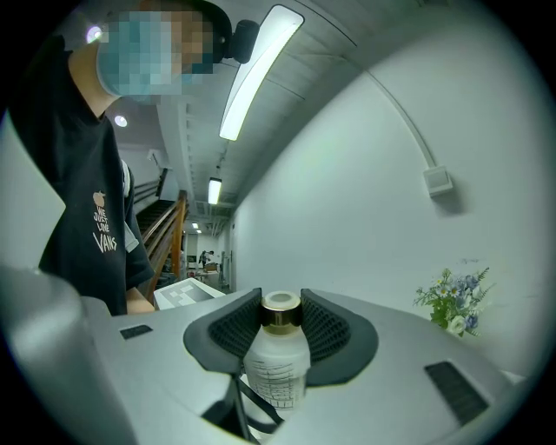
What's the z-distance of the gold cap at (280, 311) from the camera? ~0.088 meters.
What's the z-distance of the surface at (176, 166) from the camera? ~2.000 meters.
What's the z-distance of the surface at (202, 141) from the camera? ~1.795 meters.
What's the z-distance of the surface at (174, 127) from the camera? ~1.187 meters.
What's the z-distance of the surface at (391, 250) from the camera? ~0.431 meters.
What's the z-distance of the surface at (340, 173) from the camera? ~0.714 meters.
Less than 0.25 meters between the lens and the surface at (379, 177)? No.
